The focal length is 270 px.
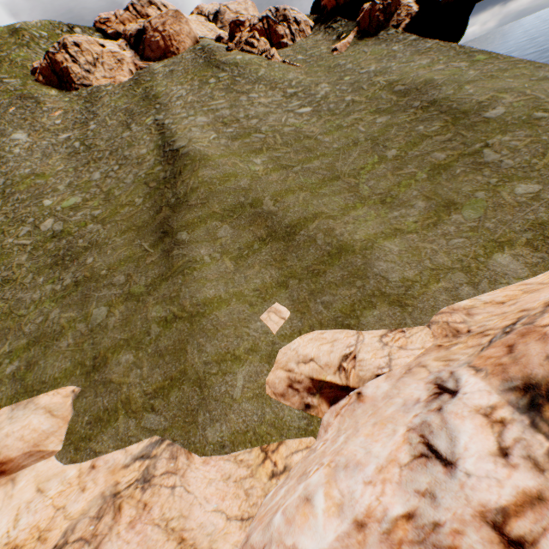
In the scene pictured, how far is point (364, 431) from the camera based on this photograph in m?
7.04

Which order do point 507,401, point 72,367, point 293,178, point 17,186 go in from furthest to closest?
1. point 17,186
2. point 293,178
3. point 72,367
4. point 507,401

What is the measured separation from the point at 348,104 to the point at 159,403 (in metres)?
27.1

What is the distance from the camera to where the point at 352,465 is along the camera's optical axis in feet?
19.7

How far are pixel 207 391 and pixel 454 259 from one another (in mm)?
12118

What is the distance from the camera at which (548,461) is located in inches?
185

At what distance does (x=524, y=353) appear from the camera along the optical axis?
6090 mm

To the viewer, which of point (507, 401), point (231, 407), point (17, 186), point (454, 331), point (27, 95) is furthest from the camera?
point (27, 95)

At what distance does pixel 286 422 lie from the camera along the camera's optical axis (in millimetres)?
10141

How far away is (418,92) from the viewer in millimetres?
21891

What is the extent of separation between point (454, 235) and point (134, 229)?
787 inches

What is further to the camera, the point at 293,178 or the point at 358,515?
the point at 293,178

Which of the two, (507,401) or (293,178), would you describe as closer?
(507,401)

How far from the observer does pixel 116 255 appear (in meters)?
18.7

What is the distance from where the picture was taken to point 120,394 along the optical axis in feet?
40.9

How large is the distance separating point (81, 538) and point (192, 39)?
5517 centimetres

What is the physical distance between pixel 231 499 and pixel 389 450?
17.6 ft

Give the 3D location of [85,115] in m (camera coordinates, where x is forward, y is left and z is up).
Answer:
(34.06, 23.47, 19.75)

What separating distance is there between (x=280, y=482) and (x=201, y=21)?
275 feet

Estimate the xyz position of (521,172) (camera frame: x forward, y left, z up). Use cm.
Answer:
(1383, -1247, 512)

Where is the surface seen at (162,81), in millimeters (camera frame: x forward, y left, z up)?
(34844, 14210, 24445)

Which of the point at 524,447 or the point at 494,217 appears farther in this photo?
the point at 494,217

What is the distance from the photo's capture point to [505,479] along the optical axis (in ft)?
15.3
